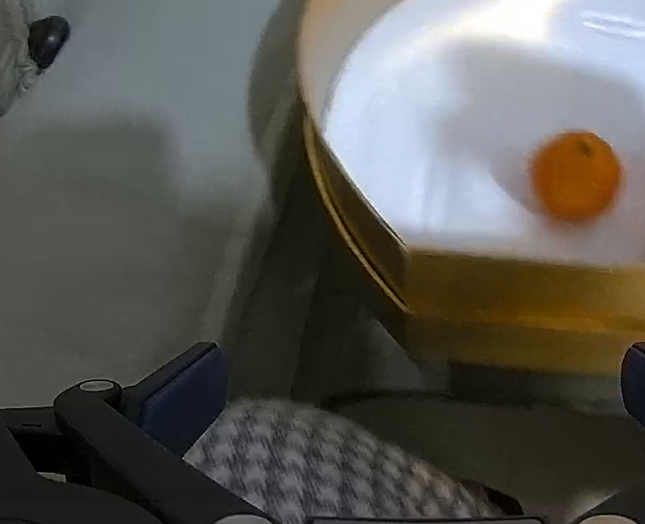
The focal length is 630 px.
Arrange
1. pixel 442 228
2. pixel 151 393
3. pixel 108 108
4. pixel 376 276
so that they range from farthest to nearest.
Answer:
pixel 108 108 → pixel 442 228 → pixel 376 276 → pixel 151 393

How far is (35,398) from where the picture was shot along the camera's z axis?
28.2cm

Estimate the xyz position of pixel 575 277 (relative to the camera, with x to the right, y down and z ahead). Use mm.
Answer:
(84, 6, 196)

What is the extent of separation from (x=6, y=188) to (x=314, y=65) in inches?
8.94

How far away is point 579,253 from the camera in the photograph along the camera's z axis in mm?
268

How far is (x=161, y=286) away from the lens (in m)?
0.308

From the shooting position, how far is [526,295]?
0.210 meters

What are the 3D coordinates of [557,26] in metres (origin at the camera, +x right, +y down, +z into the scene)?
(0.143, -0.146, 0.348)

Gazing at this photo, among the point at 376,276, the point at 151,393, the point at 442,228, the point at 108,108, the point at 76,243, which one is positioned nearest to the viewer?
the point at 151,393

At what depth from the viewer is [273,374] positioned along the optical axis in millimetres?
321

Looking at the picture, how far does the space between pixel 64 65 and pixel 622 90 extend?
0.382 meters

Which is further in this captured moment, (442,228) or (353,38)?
(353,38)

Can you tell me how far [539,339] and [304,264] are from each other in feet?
0.482

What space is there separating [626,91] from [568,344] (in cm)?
17.1

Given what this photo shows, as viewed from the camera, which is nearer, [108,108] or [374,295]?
[374,295]

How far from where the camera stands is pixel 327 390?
31.1cm

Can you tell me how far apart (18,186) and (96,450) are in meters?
0.341

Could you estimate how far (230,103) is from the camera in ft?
1.168

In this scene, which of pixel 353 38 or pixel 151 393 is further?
pixel 353 38

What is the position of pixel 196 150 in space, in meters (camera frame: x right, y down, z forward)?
(-0.072, -0.061, 0.343)

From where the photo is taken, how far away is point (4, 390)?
0.287 m

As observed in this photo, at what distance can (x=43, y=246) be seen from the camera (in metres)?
0.333

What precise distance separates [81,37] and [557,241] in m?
0.373
